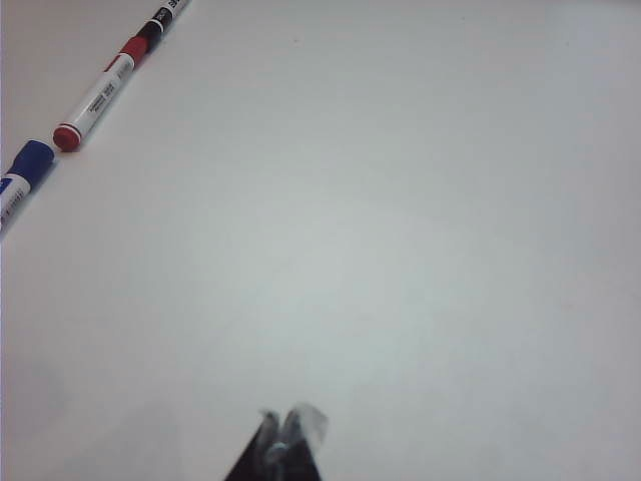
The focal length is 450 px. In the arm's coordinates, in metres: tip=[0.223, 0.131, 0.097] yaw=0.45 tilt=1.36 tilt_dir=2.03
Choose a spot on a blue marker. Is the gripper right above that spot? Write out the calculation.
Blue marker: at (34, 159)
Where the gripper would land: below the image
Error right in the image ≈ -0.171 m
Error up in the image ≈ 0.184 m
Image right, in the arm's axes = (cos(yaw), sin(yaw)) = (cos(0.45), sin(0.45)) = (0.900, 0.435)
Image up, in the arm's axes = (-sin(yaw), cos(yaw)) = (-0.435, 0.900)
Move = error right · image right + error up · image up = -0.171 · (0.900, 0.435) + 0.184 · (-0.435, 0.900) = (-0.234, 0.091) m
Goal = tip + move = (0.223, 0.131) + (-0.234, 0.091) = (-0.011, 0.222) m
Distance to move = √((-0.234)² + 0.091²) = 0.251 m
Lined up (within 0.02 m)? 0.251 ≥ 0.02, so no
